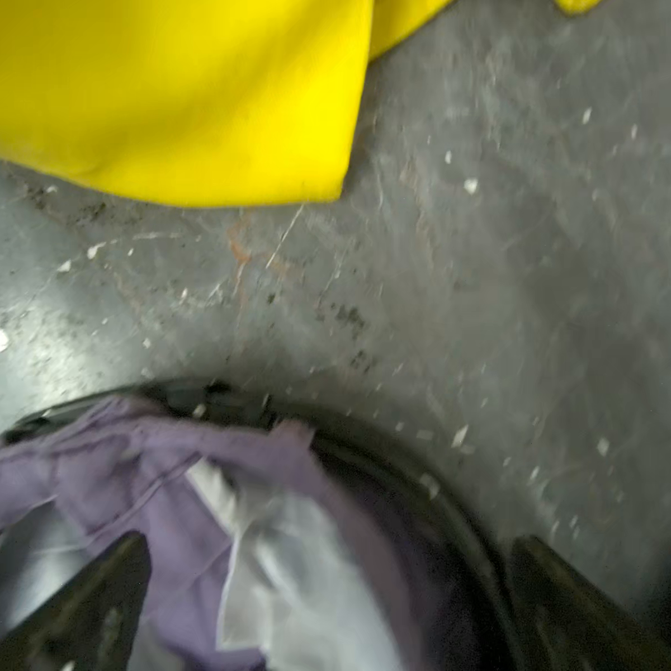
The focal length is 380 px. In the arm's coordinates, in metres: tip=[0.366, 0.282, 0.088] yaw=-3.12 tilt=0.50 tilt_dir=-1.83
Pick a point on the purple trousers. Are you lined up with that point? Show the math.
Purple trousers: at (144, 464)
Spot straight below the gripper: (313, 461)
Offset right in the picture ≈ -0.059 m
Offset up in the picture ≈ 0.011 m
Picture right, in the arm's axes = (cos(yaw), sin(yaw)) = (cos(-3.12), sin(-3.12)) = (-1.000, -0.022)
Picture up, in the arm's axes = (-sin(yaw), cos(yaw)) = (0.022, -1.000)
Move = offset right × picture right + offset up × picture up = -0.059 × (-1.000, -0.022) + 0.011 × (0.022, -1.000) = (0.059, -0.010) m
Target = tip + move = (0.366, 0.282) + (0.059, -0.010) = (0.425, 0.272) m
Length of the move = √(0.059² + (-0.010)²) = 0.060 m
Lined up (within 0.02 m)? 0.060 ≥ 0.02, so no
